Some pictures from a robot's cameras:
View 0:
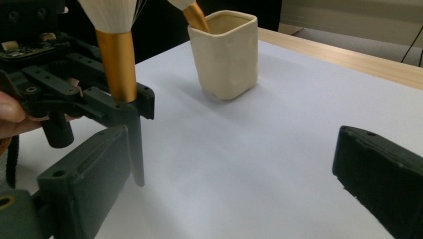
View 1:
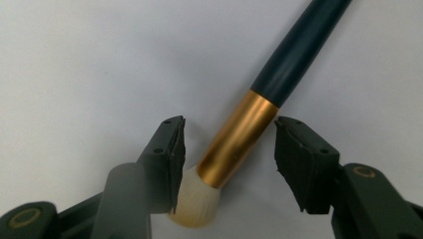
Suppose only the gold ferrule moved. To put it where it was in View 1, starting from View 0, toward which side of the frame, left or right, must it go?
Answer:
right
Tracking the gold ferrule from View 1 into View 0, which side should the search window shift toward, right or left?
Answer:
left
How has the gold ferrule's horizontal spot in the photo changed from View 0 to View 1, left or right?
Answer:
right
